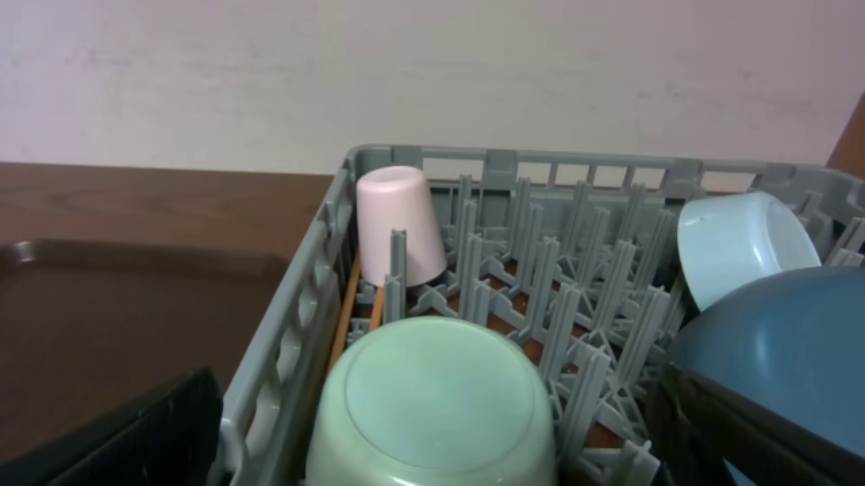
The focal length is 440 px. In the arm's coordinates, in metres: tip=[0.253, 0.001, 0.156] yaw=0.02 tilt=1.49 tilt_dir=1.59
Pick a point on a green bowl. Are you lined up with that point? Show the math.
Green bowl: pixel (438, 404)
Going straight down, the gripper lands: below the image
Gap right in the image ≈ 0.005 m
Gap up in the image ≈ 0.054 m
Image right, in the arm's axes = (cos(yaw), sin(yaw)) = (cos(0.02), sin(0.02)) = (1.000, 0.020)
Image up, in the arm's axes = (-sin(yaw), cos(yaw)) = (-0.020, 1.000)
Move = gap right × image right + gap up × image up = 0.005 × (1.000, 0.020) + 0.054 × (-0.020, 1.000) = (0.004, 0.054) m
Target = tip + move = (0.253, 0.001) + (0.004, 0.054) = (0.257, 0.055) m
Distance to move = √(0.004² + 0.054²) = 0.054 m
Lined up (within 0.02 m)? 0.054 ≥ 0.02, so no
